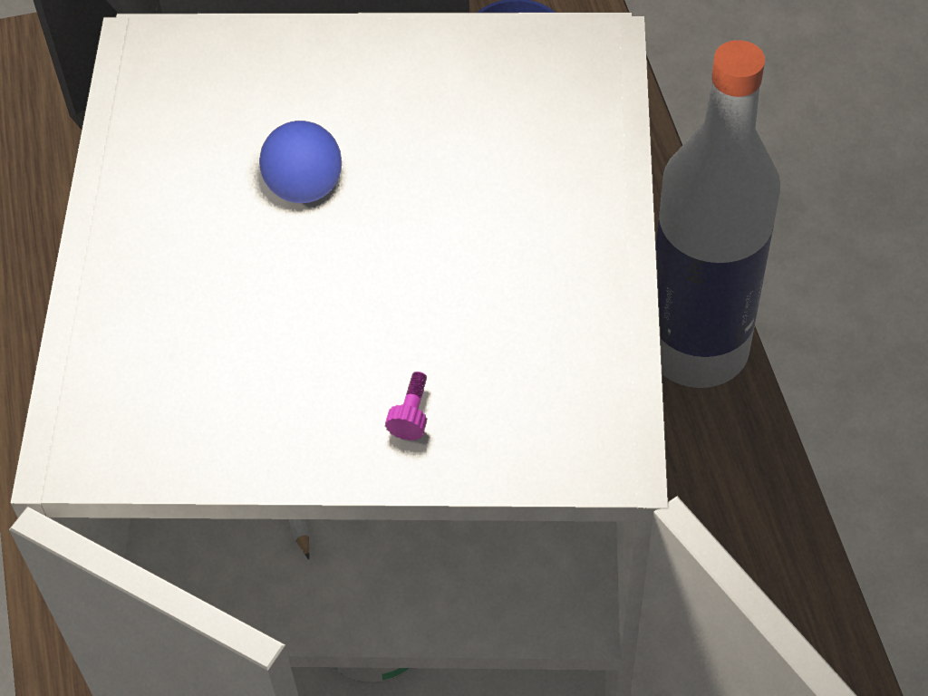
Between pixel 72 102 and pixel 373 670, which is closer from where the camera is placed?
pixel 373 670

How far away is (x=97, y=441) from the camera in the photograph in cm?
84.5

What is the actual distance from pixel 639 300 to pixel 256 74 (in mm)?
258

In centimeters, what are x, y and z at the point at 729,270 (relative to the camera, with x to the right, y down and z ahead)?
(17.5, -5.1, 115.6)

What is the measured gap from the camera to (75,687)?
115.4 cm

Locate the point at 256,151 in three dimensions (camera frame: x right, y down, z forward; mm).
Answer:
(-112, -105, 945)

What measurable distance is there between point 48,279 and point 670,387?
479mm

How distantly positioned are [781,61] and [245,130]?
1.832 m

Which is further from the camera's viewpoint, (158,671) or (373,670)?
(373,670)

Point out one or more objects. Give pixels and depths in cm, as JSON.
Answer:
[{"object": "ball", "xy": [300, 161], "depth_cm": 89.1}, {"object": "bolt", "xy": [409, 412], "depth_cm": 82.7}]

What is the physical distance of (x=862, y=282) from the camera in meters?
2.420

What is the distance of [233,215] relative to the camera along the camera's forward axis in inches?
36.25

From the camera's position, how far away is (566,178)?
929 mm

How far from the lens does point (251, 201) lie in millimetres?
926

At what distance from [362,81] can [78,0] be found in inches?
17.64

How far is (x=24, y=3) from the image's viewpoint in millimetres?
2769

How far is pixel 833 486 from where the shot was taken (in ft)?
7.352

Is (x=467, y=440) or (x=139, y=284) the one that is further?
(x=139, y=284)
